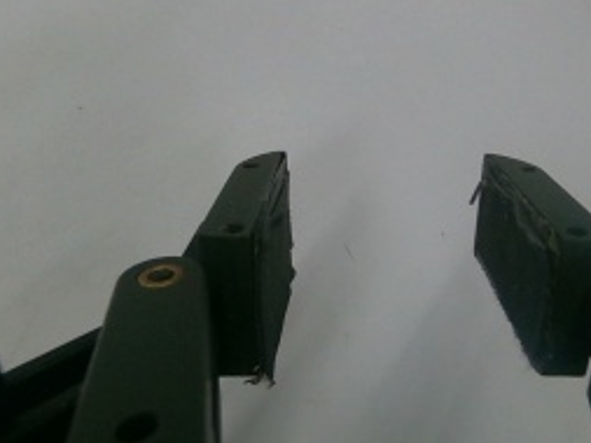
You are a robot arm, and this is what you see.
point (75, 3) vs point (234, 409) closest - point (234, 409)
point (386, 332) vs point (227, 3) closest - point (386, 332)
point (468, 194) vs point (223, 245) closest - point (223, 245)
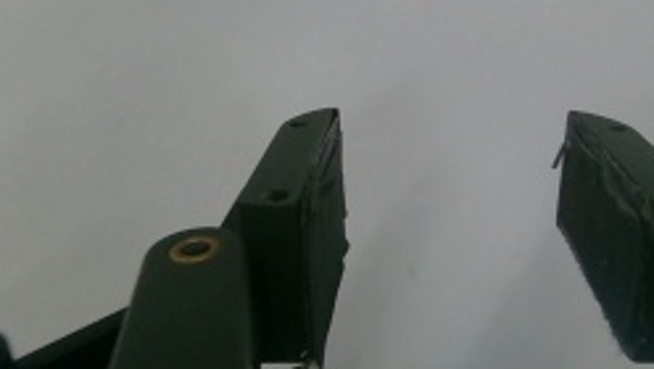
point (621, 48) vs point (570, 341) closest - point (570, 341)
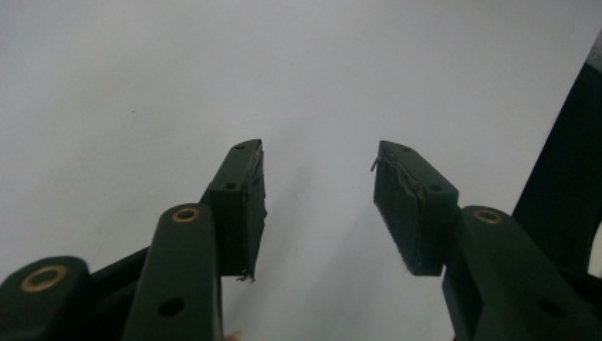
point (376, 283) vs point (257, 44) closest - point (376, 283)
